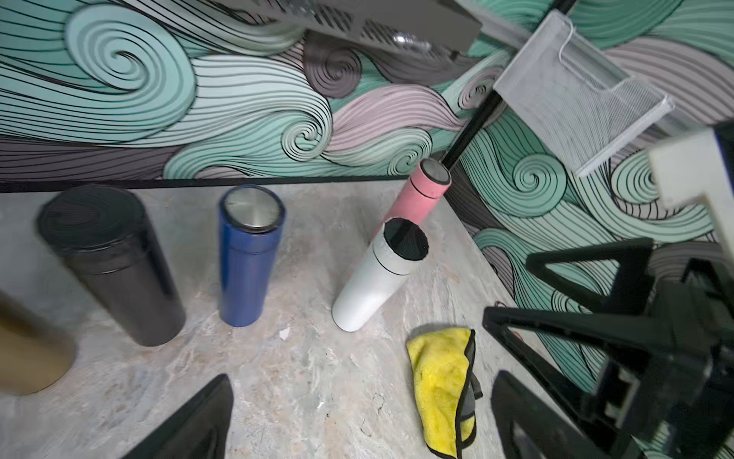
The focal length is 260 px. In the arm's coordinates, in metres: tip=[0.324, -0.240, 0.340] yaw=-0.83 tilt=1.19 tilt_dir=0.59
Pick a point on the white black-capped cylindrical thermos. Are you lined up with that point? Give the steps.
White black-capped cylindrical thermos: at (369, 290)
Spot straight below the gripper: (274, 440)
Error right in the picture: about 0.082 m
Error up in the picture: about 0.149 m
Picture right, in the arm's axes = (cos(yaw), sin(yaw)) = (cos(-0.83), sin(-0.83)) = (0.675, -0.738)
Picture up, in the arm's axes = (-sin(yaw), cos(yaw)) = (0.738, 0.675)
Move = error right * picture right + error up * picture up = 0.082 * (0.675, -0.738) + 0.149 * (0.738, 0.675) = (0.165, 0.040) m
Target = tip + move = (0.324, -0.240) + (0.165, 0.040) = (0.489, -0.200) m
Distance to move = sqrt(0.165^2 + 0.040^2) = 0.170 m
Lined up (within 0.02 m)? 0.170 >= 0.02, so no
